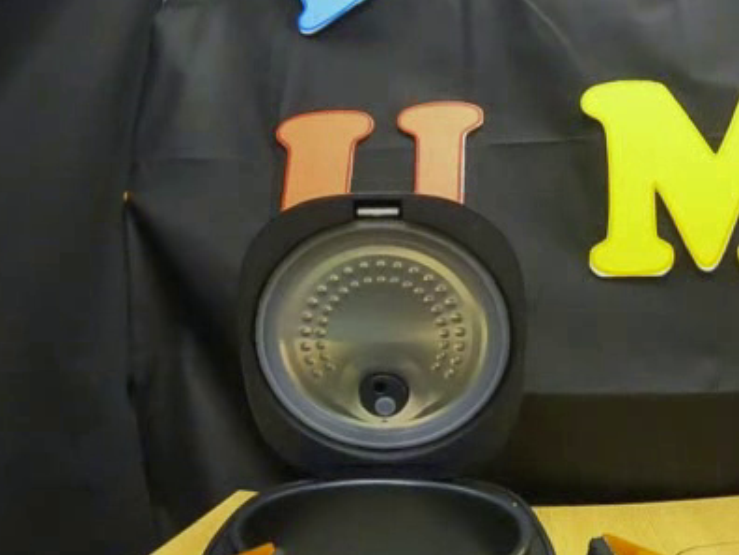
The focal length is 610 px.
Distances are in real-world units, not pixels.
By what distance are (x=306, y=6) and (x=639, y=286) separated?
2.439ft

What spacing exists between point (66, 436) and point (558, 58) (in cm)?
95.6

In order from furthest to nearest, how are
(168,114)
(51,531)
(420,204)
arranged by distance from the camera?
(168,114) > (51,531) > (420,204)

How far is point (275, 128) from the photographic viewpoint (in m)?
0.91

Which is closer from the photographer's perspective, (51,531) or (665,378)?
(665,378)

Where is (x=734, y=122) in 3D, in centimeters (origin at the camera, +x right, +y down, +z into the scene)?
(45.8, -23.4, 63.0)

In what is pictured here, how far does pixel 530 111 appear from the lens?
0.76m

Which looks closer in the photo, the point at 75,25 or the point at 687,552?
the point at 687,552

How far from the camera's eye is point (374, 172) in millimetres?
845

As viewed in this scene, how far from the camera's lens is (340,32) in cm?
89.1

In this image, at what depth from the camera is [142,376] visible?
0.91 metres

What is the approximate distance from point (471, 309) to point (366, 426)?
13.8 centimetres

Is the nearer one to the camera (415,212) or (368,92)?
(415,212)

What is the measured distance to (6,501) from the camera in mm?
709

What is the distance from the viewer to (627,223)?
68.8cm

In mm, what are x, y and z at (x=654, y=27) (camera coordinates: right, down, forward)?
(376, -398, 678)

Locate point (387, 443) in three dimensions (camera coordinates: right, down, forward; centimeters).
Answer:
(1.2, 15.0, 45.5)

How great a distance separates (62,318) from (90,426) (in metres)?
0.20

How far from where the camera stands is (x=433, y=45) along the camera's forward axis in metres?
0.83

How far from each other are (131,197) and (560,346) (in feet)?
2.33

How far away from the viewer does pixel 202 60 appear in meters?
0.94

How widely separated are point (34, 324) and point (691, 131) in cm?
96.2

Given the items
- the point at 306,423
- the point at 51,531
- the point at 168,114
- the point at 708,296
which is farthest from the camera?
the point at 168,114
